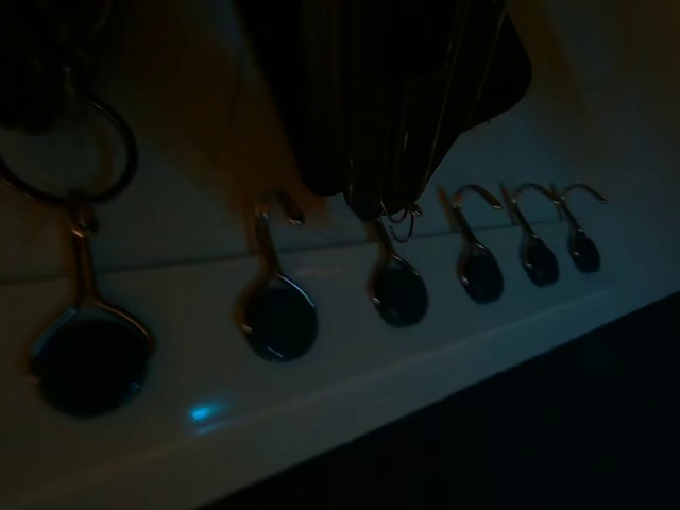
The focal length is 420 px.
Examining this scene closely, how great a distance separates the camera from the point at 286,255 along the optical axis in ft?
0.368

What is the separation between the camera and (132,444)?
0.085 m

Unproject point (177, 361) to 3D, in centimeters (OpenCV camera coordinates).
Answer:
(-3.6, 2.2, 9.2)

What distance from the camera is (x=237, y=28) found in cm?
12.4

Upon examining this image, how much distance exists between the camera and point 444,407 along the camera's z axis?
0.134 metres

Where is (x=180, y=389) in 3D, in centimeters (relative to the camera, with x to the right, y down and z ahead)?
(-3.5, 2.8, 9.2)

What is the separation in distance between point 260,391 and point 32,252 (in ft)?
0.185

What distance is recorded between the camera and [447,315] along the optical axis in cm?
13.9

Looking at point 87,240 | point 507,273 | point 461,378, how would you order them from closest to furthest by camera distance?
point 87,240, point 461,378, point 507,273

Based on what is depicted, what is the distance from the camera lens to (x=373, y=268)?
0.127 m

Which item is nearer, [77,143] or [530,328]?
[77,143]

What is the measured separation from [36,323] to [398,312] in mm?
89

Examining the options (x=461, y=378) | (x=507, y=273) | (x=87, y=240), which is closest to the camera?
(x=87, y=240)

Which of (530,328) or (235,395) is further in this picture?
(530,328)

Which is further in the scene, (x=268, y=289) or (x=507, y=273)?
(x=507, y=273)

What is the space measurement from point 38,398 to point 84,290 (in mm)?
21

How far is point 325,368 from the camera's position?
0.367ft

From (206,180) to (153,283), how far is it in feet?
0.097

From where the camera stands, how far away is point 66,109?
0.089 m

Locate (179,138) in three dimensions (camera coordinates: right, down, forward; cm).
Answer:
(-4.0, -3.1, 10.5)

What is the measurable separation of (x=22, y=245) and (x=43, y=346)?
2.0 cm

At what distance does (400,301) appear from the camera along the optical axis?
0.128 m

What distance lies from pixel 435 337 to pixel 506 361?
0.037 m
